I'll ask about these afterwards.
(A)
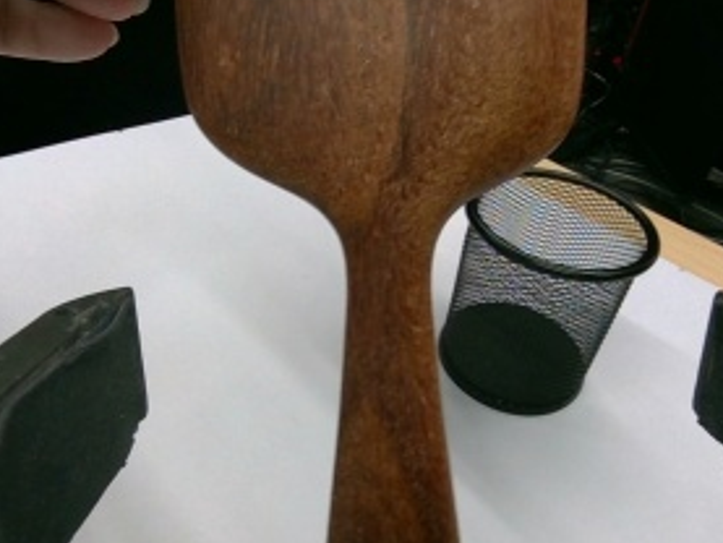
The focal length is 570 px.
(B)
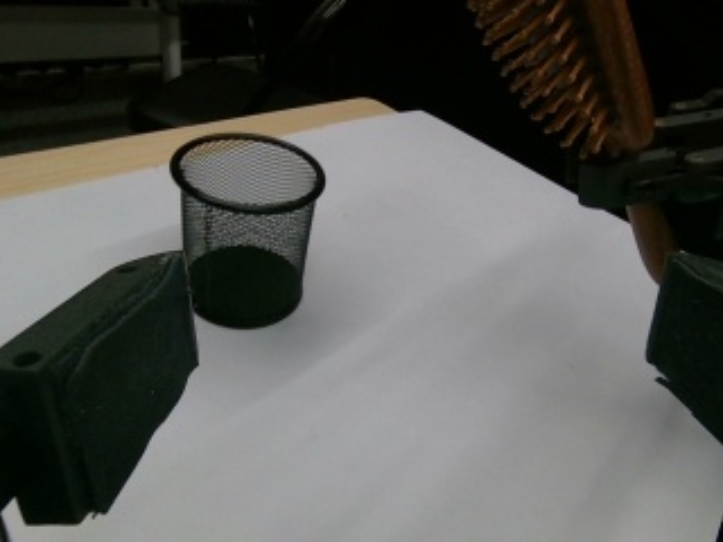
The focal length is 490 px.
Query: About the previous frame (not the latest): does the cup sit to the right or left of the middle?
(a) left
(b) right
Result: b
